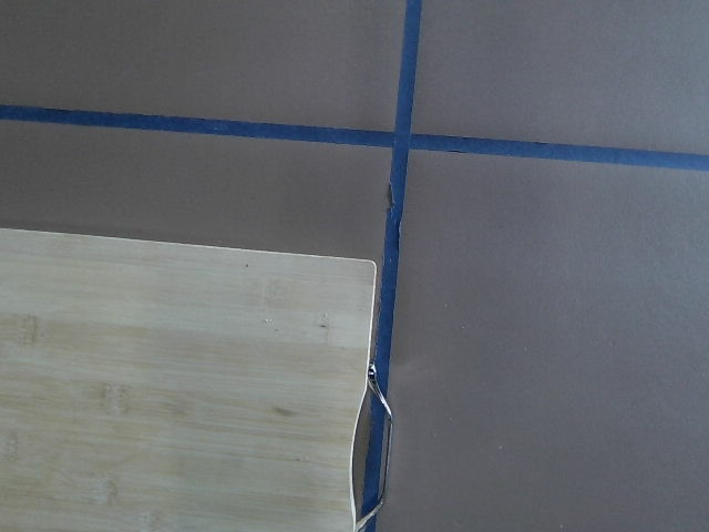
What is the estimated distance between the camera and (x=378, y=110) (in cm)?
33.2

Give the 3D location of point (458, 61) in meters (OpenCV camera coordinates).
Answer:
(0.066, -0.131, 0.330)

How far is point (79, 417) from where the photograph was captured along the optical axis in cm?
32.0

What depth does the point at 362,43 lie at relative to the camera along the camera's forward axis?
1.094ft

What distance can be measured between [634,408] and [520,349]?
0.08 m

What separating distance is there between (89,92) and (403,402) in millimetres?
290

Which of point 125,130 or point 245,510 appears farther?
point 125,130

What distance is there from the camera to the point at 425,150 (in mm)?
330

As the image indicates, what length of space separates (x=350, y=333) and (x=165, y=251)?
12.8cm

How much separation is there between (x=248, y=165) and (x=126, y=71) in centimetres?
10.4

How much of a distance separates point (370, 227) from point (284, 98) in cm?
10.2

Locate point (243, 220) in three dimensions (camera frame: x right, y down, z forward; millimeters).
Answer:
(-73, -29, 333)

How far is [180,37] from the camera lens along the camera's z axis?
33.9 cm

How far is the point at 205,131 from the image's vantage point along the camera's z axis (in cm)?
33.6

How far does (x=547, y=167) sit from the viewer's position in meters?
0.33

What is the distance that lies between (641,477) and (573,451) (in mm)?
45

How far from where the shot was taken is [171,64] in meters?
0.34

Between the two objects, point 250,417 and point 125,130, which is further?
point 125,130

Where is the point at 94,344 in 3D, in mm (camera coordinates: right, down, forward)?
(-164, 50, 322)

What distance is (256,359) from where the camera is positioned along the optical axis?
318mm
